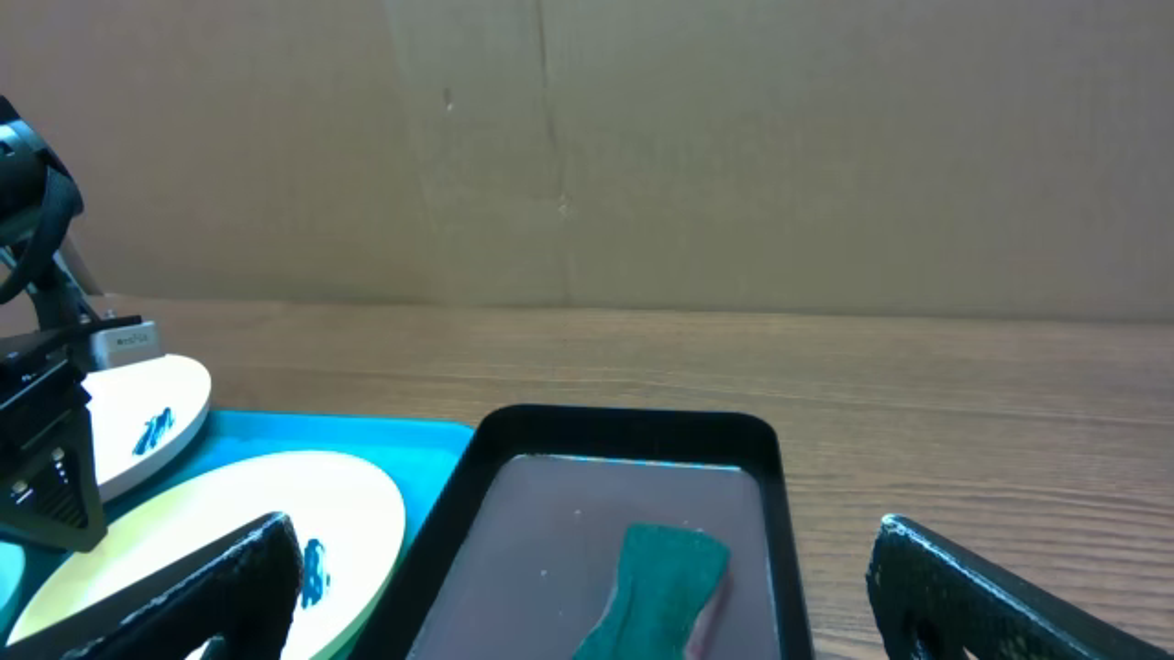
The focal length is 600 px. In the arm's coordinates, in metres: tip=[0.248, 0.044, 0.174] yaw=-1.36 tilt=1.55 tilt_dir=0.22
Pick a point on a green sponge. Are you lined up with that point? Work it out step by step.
Green sponge: pixel (670, 574)
Going straight down, the gripper lands: below the image
Offset right in the image: about 0.031 m
Offset up in the image: about 0.142 m
Image right, in the arm's axes = (cos(yaw), sin(yaw)) = (cos(-1.36), sin(-1.36)) = (0.209, -0.978)
Image up, in the arm's axes = (-sin(yaw), cos(yaw)) = (0.978, 0.209)
Move = offset right * image right + offset up * image up = 0.031 * (0.209, -0.978) + 0.142 * (0.978, 0.209) = (0.145, -0.001) m
Target = tip + move = (0.248, 0.044) + (0.145, -0.001) = (0.393, 0.043) m
Distance to move = sqrt(0.145^2 + (-0.001)^2) = 0.145 m
Lined up (within 0.02 m)? 0.145 >= 0.02, so no
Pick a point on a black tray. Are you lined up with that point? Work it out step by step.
Black tray: pixel (569, 440)
Going straight down, the gripper lands: below the image
Offset right in the image: about -0.022 m
Offset up in the image: about 0.256 m
Image right, in the arm's axes = (cos(yaw), sin(yaw)) = (cos(-1.36), sin(-1.36)) = (0.209, -0.978)
Image up, in the arm's axes = (-sin(yaw), cos(yaw)) = (0.978, 0.209)
Move = offset right * image right + offset up * image up = -0.022 * (0.209, -0.978) + 0.256 * (0.978, 0.209) = (0.246, 0.075) m
Target = tip + move = (0.248, 0.044) + (0.246, 0.075) = (0.494, 0.119) m
Distance to move = sqrt(0.246^2 + 0.075^2) = 0.257 m
Lined up (within 0.02 m)? 0.257 >= 0.02, so no
